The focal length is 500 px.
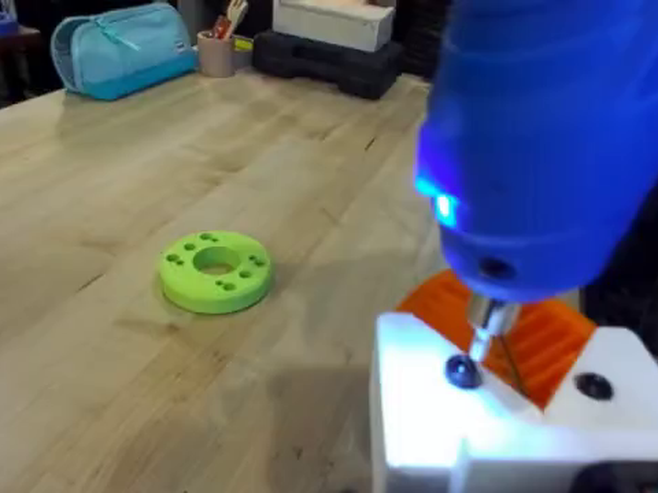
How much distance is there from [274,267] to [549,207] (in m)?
0.345

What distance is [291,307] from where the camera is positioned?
397 mm

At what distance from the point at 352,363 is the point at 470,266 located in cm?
26.3

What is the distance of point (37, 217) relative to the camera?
46.0 cm

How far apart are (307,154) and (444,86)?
0.530 meters

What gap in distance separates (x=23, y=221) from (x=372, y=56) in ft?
1.918

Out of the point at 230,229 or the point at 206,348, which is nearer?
the point at 206,348

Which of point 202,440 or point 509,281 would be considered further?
point 202,440

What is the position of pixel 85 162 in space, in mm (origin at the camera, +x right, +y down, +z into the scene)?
(-260, -90, 551)

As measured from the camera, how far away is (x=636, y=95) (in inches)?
3.66

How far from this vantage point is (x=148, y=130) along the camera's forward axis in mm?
632

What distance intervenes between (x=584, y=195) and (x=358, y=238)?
38.6 cm

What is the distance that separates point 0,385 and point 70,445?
68 millimetres

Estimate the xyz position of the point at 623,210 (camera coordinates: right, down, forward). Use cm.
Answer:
(6.6, -0.8, 10.9)

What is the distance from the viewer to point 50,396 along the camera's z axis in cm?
31.1

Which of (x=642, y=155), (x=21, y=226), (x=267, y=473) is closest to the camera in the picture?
(x=642, y=155)

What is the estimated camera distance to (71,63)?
0.667 metres

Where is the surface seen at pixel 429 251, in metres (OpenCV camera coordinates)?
(0.099, 0.005, 0.485)

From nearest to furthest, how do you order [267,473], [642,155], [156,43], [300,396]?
[642,155]
[267,473]
[300,396]
[156,43]

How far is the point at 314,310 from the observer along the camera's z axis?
39.7 centimetres

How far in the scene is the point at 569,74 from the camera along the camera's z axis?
0.091m

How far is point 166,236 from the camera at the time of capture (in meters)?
0.457

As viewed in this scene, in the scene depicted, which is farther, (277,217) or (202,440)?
(277,217)
